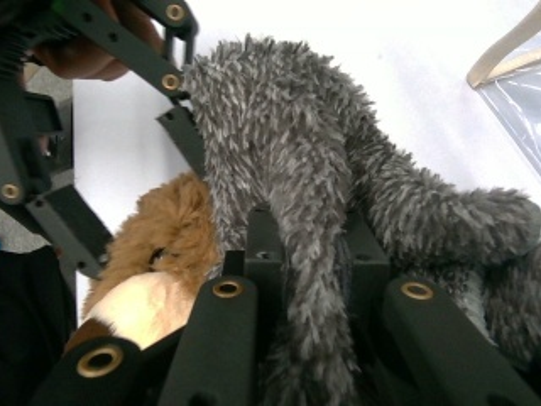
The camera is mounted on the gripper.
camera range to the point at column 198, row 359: 5.2cm.
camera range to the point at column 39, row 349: 30.9cm.
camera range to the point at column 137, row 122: 29.7cm.
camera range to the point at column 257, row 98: 9.7cm.
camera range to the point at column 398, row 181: 9.6cm.
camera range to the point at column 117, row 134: 29.7cm.
